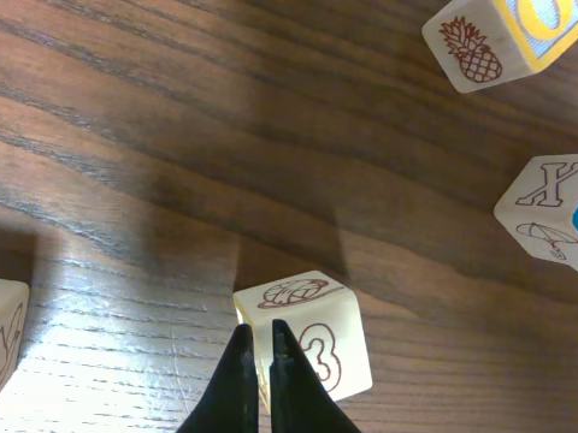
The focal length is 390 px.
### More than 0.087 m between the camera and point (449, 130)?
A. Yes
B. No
A

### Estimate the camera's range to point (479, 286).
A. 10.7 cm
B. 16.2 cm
B

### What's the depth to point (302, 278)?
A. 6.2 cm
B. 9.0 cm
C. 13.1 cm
C

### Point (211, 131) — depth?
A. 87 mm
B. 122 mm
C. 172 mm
B

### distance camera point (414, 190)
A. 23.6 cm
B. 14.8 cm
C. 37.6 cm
B

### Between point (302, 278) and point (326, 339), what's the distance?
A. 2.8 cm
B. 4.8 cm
A

